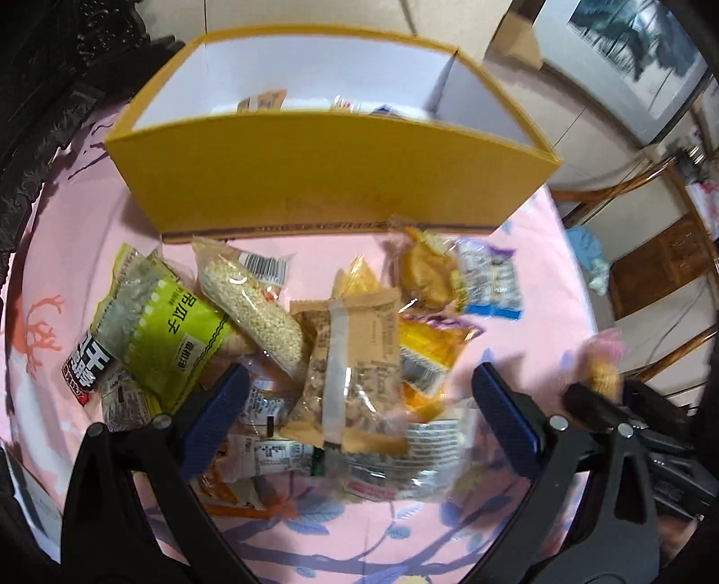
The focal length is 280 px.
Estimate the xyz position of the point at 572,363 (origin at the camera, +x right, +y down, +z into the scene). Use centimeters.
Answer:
(23.9, 8.6, 23.1)

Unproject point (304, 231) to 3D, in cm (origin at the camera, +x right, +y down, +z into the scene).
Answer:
(-4.5, -4.5, 22.0)

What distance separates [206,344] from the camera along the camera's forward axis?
5.92 inches

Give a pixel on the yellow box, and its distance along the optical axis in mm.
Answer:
(333,171), 160 mm

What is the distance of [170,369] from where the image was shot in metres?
0.138

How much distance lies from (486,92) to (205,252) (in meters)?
0.305

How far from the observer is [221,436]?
0.257 ft

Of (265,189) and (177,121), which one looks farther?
(265,189)

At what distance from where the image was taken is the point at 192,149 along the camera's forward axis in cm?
12.0

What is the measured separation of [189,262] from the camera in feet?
0.651

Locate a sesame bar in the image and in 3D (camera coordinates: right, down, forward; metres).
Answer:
(252, 301), at (-0.056, 0.008, 0.137)

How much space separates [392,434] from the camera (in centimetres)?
11.9

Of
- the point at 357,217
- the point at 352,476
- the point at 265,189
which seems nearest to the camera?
the point at 352,476

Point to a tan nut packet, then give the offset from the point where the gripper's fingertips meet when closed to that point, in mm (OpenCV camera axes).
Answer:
(355, 360), offset (-1, 0, -5)

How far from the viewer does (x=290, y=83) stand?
276mm

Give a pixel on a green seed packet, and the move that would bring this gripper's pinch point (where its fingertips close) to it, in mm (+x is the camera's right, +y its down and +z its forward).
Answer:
(166, 328), offset (-118, -9, 9)

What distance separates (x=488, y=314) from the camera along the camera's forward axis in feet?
0.752

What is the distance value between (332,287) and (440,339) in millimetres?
91

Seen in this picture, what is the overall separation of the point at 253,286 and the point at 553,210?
15.70 inches

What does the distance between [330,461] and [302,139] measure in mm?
191

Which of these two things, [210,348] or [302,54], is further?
[302,54]
